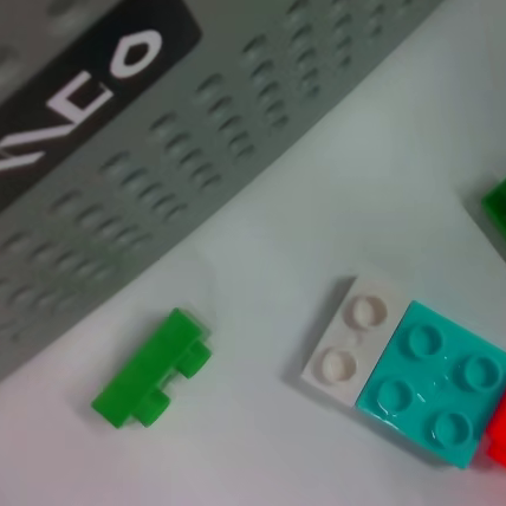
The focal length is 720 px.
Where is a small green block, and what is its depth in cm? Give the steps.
Position in the image: (150, 368)
Endpoints: (112, 424), (199, 323)
Size in the image = √((199 − 112)² + (424 − 323)²) = 133 px
Actual size ≈ 3.2 cm
Depth = focal length × actual size ÷ size in the image = 720 × 3.2 ÷ 133 = 17.3 cm
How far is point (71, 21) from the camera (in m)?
0.087
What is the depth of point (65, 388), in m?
0.192
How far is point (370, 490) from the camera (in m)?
0.185
